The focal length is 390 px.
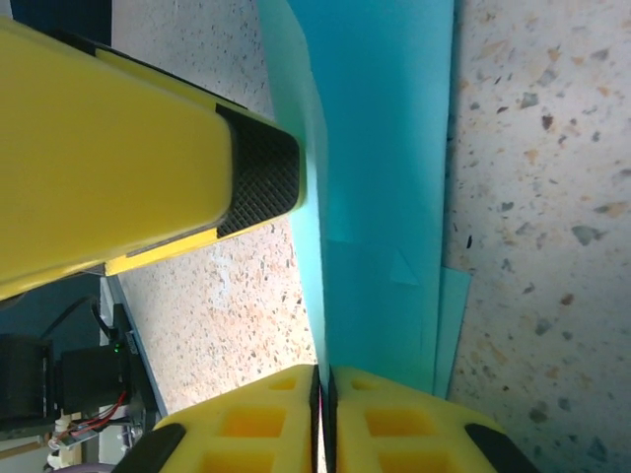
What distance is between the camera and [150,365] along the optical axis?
0.359 metres

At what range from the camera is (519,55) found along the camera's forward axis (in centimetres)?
7.3

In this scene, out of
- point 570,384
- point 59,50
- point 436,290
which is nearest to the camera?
point 59,50

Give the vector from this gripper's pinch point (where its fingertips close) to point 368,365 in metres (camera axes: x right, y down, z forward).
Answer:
(0.012, -0.001, 0.010)

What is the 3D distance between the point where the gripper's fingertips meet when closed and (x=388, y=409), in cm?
2.6

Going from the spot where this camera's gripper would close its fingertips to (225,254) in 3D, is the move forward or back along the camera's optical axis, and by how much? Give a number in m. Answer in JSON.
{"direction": "forward", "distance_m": 0.105}

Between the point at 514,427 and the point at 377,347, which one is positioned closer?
the point at 514,427

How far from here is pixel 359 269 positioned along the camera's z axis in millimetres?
105

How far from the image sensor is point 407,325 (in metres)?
0.094

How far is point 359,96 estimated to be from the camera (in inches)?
4.10

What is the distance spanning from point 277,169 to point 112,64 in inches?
1.94

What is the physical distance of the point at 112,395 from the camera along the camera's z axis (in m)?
0.389

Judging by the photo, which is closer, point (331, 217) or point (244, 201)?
point (244, 201)

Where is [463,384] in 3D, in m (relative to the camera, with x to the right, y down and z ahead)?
(0.032, 0.032, 0.085)

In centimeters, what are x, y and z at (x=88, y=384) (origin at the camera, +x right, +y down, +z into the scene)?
(-22.5, 14.2, 37.5)

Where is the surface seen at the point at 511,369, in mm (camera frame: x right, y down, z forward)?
(38, 25, 76)

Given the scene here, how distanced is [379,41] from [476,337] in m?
0.076

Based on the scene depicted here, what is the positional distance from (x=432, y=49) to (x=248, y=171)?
5.0 cm

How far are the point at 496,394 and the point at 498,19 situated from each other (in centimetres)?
7.6

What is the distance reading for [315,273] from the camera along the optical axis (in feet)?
0.388

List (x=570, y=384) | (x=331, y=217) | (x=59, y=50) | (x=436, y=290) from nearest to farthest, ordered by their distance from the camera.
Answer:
(x=59, y=50) < (x=570, y=384) < (x=436, y=290) < (x=331, y=217)

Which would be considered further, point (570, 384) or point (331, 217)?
point (331, 217)

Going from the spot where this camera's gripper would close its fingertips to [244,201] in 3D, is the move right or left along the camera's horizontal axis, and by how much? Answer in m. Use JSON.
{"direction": "left", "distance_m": 0.017}

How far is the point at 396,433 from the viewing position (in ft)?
0.231

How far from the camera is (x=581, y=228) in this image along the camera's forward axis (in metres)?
0.065

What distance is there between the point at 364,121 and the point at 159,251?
62mm

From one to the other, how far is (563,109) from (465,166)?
0.021 meters
